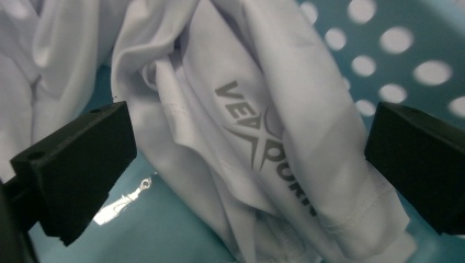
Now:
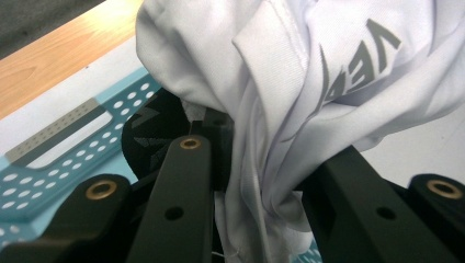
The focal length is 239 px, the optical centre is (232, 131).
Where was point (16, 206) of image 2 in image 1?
out of view
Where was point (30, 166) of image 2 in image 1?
out of view
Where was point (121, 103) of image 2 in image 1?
out of view
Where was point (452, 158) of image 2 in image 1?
out of view
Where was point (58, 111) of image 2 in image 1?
out of view
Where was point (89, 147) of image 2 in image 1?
out of view
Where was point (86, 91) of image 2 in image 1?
out of view
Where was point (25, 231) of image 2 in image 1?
out of view
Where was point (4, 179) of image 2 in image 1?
out of view
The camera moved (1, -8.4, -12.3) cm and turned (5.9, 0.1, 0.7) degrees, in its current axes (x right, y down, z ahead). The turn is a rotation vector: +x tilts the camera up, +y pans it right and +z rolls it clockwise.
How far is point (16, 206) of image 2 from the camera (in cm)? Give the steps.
Match in image 1: out of view, so can't triangulate
Estimated depth ≈ 23.0 cm
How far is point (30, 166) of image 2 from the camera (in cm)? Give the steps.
Match in image 1: out of view, so can't triangulate
Estimated depth ≈ 20.9 cm
